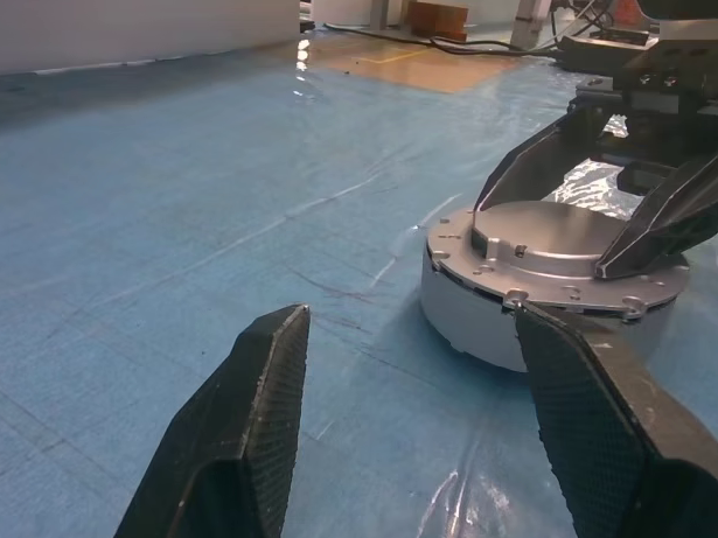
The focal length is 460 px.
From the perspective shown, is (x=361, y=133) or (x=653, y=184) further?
(x=361, y=133)

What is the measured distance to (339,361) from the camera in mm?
169

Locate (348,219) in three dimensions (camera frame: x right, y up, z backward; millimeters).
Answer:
(-6, 27, -263)

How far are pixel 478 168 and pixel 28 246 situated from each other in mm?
291

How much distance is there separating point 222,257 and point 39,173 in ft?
0.546

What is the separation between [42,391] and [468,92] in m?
0.544

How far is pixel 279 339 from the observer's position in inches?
3.22

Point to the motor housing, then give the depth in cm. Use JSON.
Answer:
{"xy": [478, 321], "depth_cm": 15.4}

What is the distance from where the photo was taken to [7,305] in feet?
0.596

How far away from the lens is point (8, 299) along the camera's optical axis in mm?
185

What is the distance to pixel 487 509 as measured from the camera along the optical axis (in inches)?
4.90

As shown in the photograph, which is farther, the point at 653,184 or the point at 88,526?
the point at 653,184

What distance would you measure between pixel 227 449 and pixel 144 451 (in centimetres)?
8.8

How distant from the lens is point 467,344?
0.528 ft

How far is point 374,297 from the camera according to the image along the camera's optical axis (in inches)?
8.02

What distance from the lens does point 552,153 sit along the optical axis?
0.657ft

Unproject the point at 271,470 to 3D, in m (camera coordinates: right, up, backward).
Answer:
(-0.014, -0.032, -0.071)

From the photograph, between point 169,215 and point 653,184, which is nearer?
point 653,184
